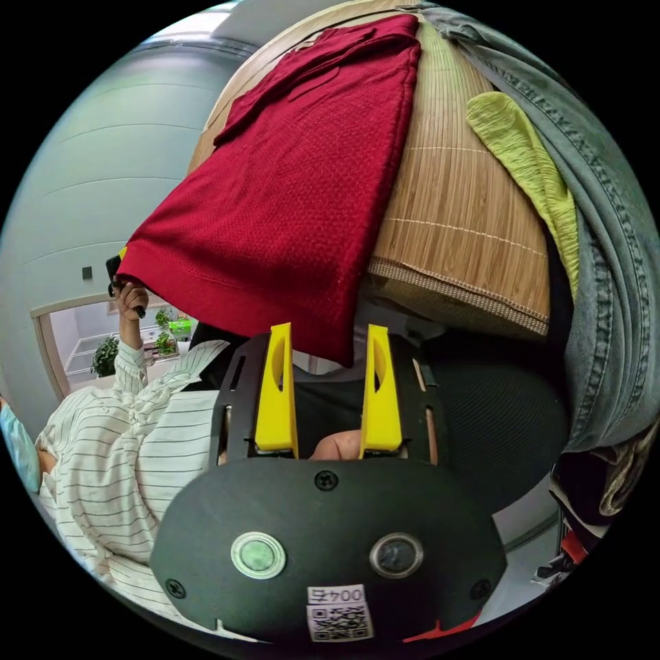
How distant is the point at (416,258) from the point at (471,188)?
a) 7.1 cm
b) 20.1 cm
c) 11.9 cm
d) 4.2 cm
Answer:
a) 7.1 cm
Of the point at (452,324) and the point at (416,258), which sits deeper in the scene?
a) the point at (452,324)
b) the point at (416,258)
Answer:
a) the point at (452,324)
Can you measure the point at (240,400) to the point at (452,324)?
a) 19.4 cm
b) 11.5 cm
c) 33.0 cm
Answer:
a) 19.4 cm
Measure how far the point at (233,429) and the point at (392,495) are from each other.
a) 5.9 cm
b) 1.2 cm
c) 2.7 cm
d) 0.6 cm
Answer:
a) 5.9 cm
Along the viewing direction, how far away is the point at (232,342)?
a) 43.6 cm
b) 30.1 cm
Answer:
a) 43.6 cm
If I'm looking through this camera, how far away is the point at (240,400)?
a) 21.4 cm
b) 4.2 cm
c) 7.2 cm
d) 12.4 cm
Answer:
c) 7.2 cm
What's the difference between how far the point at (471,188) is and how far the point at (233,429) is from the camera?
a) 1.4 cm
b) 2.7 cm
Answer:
b) 2.7 cm
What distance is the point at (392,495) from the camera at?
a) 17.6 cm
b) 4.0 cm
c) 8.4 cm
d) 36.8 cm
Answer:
b) 4.0 cm
